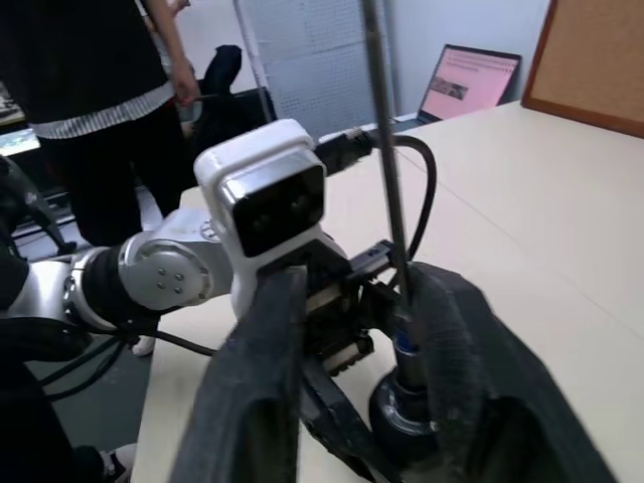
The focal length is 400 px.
the depth at the spot at pixel x=330, y=381 (centimeters)? Just the number.
15.6
Which sits in front relative to the camera, the spot at pixel x=315, y=40 or the spot at pixel x=31, y=273?
spot at pixel x=31, y=273
The spot at pixel x=259, y=176 closer than 20 cm to the lens? Return a boolean.
True
Depth check: which is nearer the camera, the spot at pixel x=167, y=366 or the spot at pixel x=313, y=363?
spot at pixel x=313, y=363
Camera-to-spot at pixel x=294, y=128 range (centimeters)? Just the number.
15.2
Could you tell me how far apart the spot at pixel x=31, y=273 and the spot at pixel x=294, y=128 really are (centimeters)? Just the number.
25.0
what is distance between the spot at pixel x=259, y=176 and the spot at pixel x=167, y=366
Give it in centimeters. Just the number.
27.3
